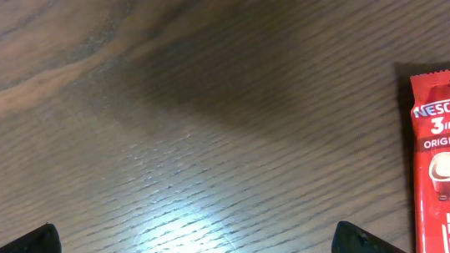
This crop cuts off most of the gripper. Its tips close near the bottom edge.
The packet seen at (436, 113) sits 0.145 meters from the gripper's fingertips.
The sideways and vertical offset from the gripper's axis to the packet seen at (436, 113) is 0.127 meters right and 0.030 meters up.
